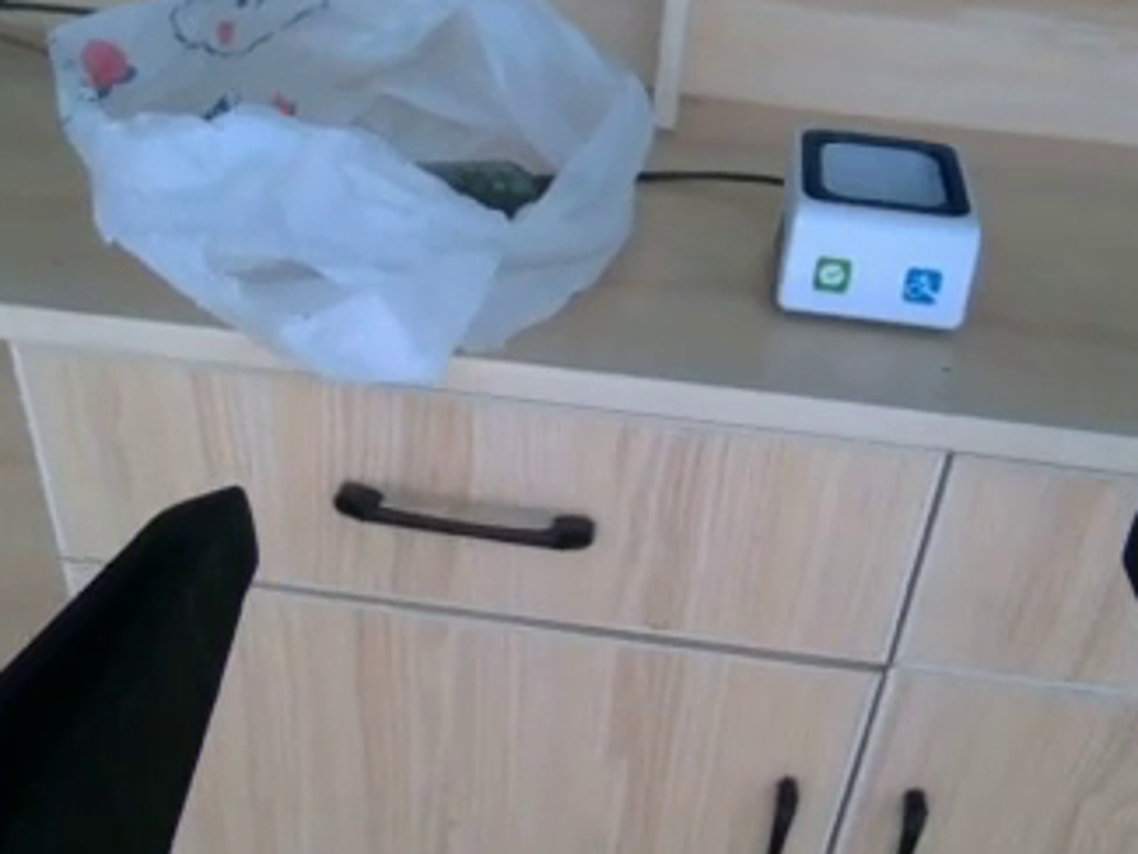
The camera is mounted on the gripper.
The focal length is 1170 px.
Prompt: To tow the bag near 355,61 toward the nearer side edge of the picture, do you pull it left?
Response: Yes

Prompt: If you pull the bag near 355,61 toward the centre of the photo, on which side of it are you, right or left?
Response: Right

